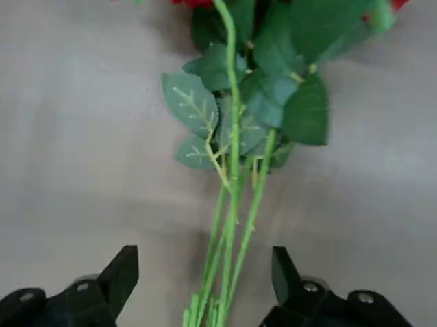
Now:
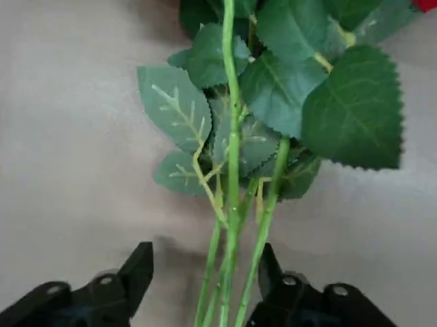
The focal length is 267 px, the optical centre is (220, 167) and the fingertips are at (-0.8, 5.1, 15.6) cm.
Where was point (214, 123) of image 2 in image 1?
[221, 116]
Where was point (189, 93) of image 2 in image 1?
[202, 93]
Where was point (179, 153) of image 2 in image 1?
[195, 138]
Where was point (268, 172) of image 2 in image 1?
[261, 152]
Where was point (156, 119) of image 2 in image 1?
[176, 112]
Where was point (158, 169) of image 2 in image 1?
[178, 151]
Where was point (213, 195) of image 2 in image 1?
[220, 168]
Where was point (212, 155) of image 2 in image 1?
[219, 140]
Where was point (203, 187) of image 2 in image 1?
[213, 163]
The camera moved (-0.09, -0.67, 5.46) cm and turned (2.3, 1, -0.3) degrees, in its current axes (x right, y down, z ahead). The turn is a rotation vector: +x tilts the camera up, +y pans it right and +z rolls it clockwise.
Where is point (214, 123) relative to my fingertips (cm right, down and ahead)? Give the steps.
Match in image 1: (221, 116)
Lens distortion: small
Without the rotation = (221, 116) rotated by (-2.3, -1, 0.3) degrees = (217, 127)
Disparity in y = 127 − 123 = 4 px, too small to triangulate
Estimated depth ≈ 14.1 cm
Right of the camera = (x − centre x) × depth / focal length = (214 − 220) × 14.1 / 267 = -0.3 cm
Down from the camera = (y − centre y) × depth / focal length = (123 − 167) × 14.1 / 267 = -2.3 cm
Offset = (right, down, depth) − fingertips = (-0.3, -2.3, 14.1) − (-0.8, 5.1, 15.6) = (0.5, -7.4, -1.5) cm
If I closed now, would that point be between the fingertips? no
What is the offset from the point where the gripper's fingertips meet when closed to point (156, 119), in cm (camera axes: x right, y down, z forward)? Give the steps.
Match in image 1: (176, 112)
Lens distortion: small
Without the rotation = (176, 112) rotated by (-2.3, -1, 0.3) degrees = (172, 123)
Disparity in x = 172 − 156 = 16 px
Pixels from centre = 172 − 220 = -48 px
Depth = (focal length × move right − pixels from centre × move ahead) / disparity = (267 × (-0.09) − (-48) × 5.46) / 16 = (-24.03 − (-262.08)) / 16 = 238.05 / 16 = 14.9 cm
Right of the camera = (x − centre x) × depth / focal length = (156 − 220) × 14.9 / 267 = -3.6 cm
Down from the camera = (y − centre y) × depth / focal length = (119 − 167) × 14.9 / 267 = -2.7 cm
Offset = (right, down, depth) − fingertips = (-3.6, -2.7, 14.9) − (-0.8, 5.1, 15.6) = (-2.8, -7.8, -0.7) cm
If I closed now, would that point be between the fingertips? no
